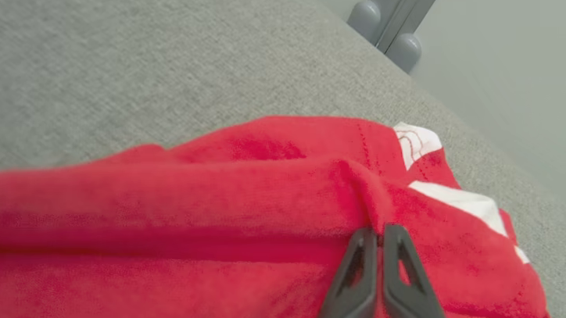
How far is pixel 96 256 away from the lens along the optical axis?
0.116 m

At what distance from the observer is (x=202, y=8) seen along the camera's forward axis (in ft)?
0.652

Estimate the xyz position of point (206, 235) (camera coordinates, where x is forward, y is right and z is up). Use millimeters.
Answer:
(118, -22, -23)

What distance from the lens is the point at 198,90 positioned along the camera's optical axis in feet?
0.547

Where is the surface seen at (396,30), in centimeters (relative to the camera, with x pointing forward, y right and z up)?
(50.9, 15.0, 16.9)

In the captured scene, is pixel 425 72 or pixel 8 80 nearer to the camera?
pixel 8 80

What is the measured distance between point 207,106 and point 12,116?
0.060 meters

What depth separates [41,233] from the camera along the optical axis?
11.2 cm

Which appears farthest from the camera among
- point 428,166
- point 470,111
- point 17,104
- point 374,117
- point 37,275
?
point 470,111

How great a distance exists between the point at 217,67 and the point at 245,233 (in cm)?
8.7

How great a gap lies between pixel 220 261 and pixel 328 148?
0.059m

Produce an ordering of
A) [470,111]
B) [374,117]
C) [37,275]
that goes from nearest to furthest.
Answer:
[37,275], [374,117], [470,111]

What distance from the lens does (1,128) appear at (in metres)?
0.135

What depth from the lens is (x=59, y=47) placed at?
0.159m

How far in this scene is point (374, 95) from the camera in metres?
0.209

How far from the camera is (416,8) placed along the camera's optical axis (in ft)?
1.569

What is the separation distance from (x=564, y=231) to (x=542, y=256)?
0.039 meters

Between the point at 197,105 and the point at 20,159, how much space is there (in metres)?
0.058

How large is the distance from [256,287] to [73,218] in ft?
0.169

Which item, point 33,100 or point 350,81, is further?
point 350,81

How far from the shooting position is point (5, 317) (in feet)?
0.334

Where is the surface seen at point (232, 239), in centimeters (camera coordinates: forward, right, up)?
(11.9, -1.5, -2.4)

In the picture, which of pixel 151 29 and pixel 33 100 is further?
pixel 151 29
